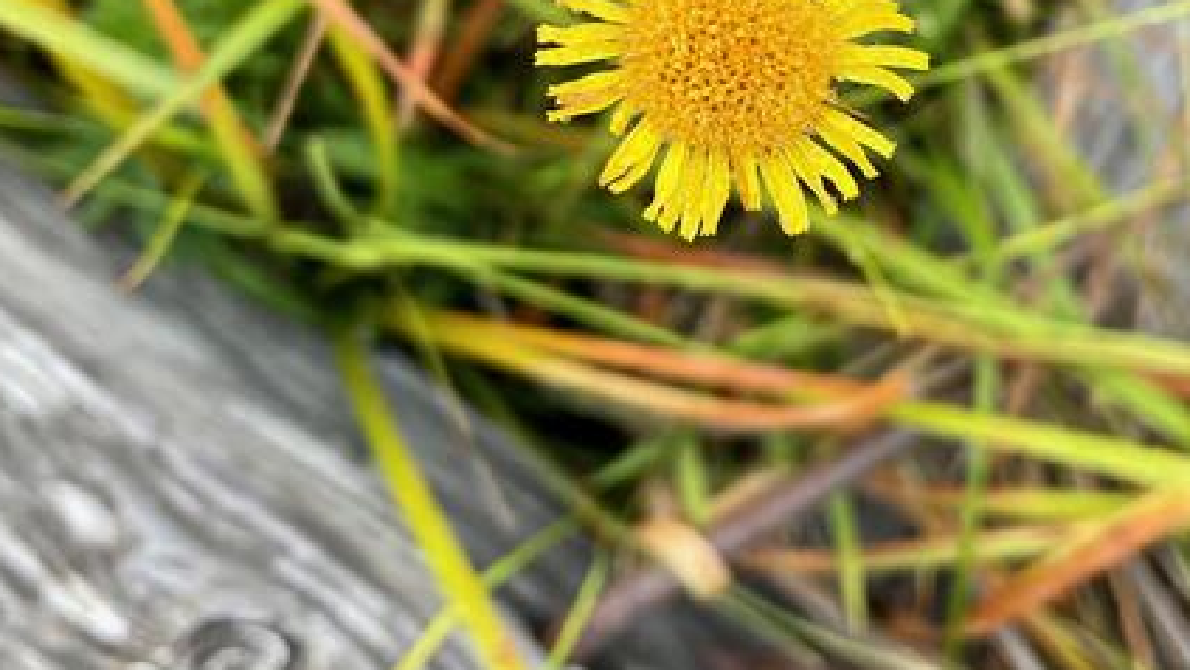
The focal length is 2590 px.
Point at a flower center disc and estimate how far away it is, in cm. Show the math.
Pixel: (730, 54)
Opposite edges: (628, 29), (831, 80)
Apparent span = √((831 - 628)² + (80 - 29)²) = 209 px
True span ≈ 1.8 cm
Depth = focal length · true span / apparent span = 2590 · 1.8 / 209 = 22.3 cm
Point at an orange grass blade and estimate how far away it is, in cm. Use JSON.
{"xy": [178, 43], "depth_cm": 29.0}
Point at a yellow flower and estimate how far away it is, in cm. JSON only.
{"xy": [730, 54], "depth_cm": 21.7}
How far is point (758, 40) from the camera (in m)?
0.218
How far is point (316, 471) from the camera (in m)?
0.301
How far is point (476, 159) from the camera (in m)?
0.325
